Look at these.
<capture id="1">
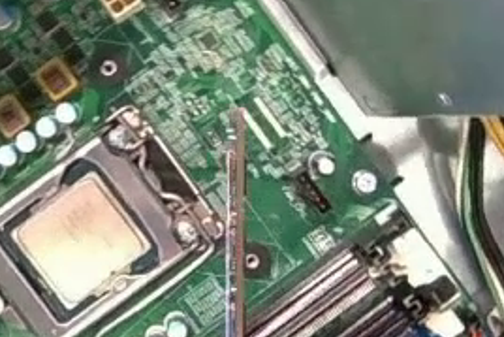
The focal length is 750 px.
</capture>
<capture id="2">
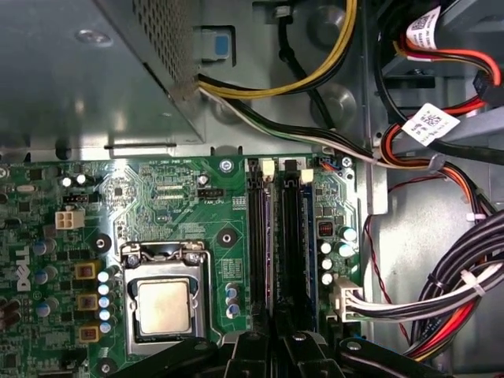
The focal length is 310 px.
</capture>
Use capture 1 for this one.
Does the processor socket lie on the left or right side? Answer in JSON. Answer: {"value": "left"}
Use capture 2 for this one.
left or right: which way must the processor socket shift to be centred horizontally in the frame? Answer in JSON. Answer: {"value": "right"}
